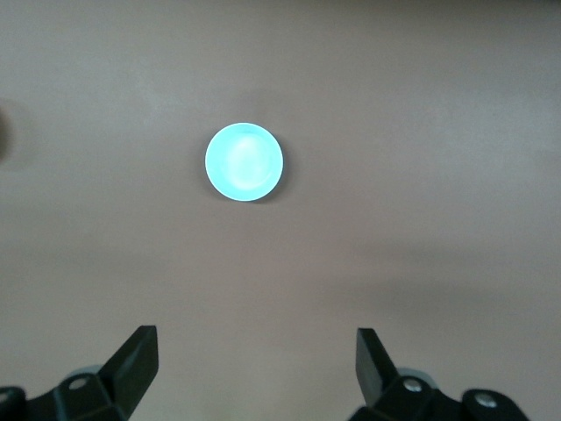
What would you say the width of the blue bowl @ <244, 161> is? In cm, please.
Roughly 12.3 centimeters.

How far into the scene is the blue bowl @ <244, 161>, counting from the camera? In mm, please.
Depth: 560 millimeters.

